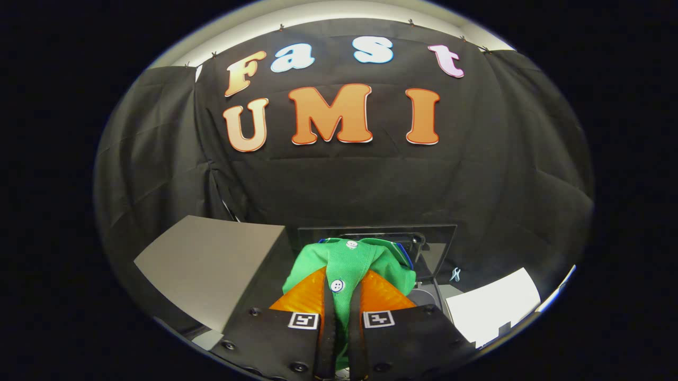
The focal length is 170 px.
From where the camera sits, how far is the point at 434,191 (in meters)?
0.862

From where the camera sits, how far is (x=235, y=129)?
0.763 m

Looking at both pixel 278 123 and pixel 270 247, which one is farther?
pixel 278 123

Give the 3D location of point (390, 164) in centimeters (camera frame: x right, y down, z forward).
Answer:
(23.4, -16.6, 82.3)

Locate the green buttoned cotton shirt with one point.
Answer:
[349, 259]

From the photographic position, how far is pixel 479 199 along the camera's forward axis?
0.803 m

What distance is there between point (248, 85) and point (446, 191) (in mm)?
1321

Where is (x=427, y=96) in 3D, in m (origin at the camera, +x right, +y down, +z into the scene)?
(0.418, -0.558, 0.633)

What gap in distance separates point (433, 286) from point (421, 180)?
2.025 feet

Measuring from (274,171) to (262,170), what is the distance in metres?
0.078

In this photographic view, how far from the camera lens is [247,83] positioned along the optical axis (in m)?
0.625

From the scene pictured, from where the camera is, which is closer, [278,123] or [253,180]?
[278,123]

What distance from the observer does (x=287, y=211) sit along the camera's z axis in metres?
1.002

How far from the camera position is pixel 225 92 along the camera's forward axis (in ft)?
2.096

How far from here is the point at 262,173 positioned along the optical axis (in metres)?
0.894

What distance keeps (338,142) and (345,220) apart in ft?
1.671

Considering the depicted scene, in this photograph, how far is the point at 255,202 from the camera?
997mm

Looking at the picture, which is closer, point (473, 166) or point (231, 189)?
point (473, 166)
